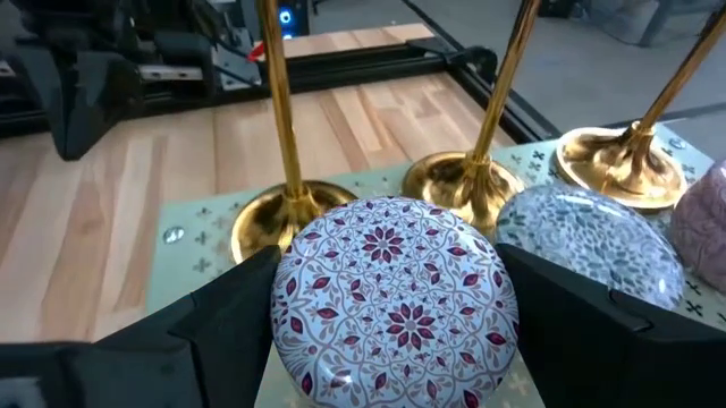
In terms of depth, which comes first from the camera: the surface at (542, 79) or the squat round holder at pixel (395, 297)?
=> the squat round holder at pixel (395, 297)
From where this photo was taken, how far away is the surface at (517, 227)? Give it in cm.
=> roughly 13.3 centimetres
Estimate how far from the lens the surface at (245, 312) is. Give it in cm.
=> roughly 7.7 centimetres
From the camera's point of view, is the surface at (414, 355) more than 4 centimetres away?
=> yes
